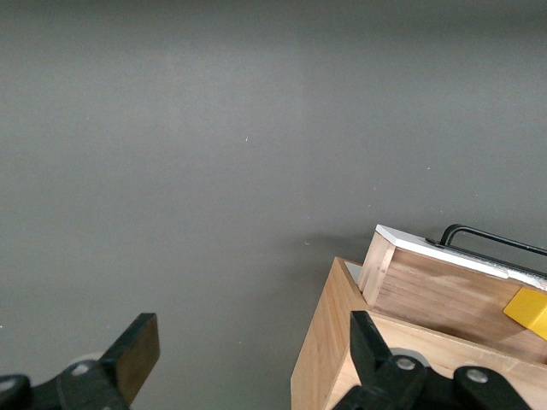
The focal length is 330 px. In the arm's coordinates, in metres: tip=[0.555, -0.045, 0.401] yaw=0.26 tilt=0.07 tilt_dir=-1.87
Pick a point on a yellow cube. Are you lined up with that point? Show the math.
Yellow cube: pixel (526, 307)
Spot straight below the gripper: (278, 210)
Gap right in the image ≈ 0.328 m
Gap up in the image ≈ -0.113 m
Image right, in the arm's axes = (cos(yaw), sin(yaw)) = (cos(0.26), sin(0.26)) = (0.966, 0.257)
Image up, in the arm's axes = (-sin(yaw), cos(yaw)) = (-0.257, 0.966)
Move = gap right · image right + gap up · image up = 0.328 · (0.966, 0.257) + (-0.113) · (-0.257, 0.966) = (0.346, -0.025) m
Goal = tip + move = (0.555, -0.045) + (0.346, -0.025) = (0.901, -0.070) m
Distance to move = √(0.346² + (-0.025)²) = 0.347 m
Lined up (within 0.02 m)? 0.347 ≥ 0.02, so no
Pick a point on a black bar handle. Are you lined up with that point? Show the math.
Black bar handle: pixel (453, 230)
Spot straight below the gripper: (278, 210)
Gap right in the image ≈ 0.221 m
Gap up in the image ≈ -0.005 m
Image right, in the arm's axes = (cos(yaw), sin(yaw)) = (cos(0.26), sin(0.26)) = (0.966, 0.257)
Image up, in the arm's axes = (-sin(yaw), cos(yaw)) = (-0.257, 0.966)
Move = gap right · image right + gap up · image up = 0.221 · (0.966, 0.257) + (-0.005) · (-0.257, 0.966) = (0.215, 0.052) m
Goal = tip + move = (0.555, -0.045) + (0.215, 0.052) = (0.770, 0.007) m
Distance to move = √(0.215² + 0.052²) = 0.221 m
Lined up (within 0.02 m)? 0.221 ≥ 0.02, so no
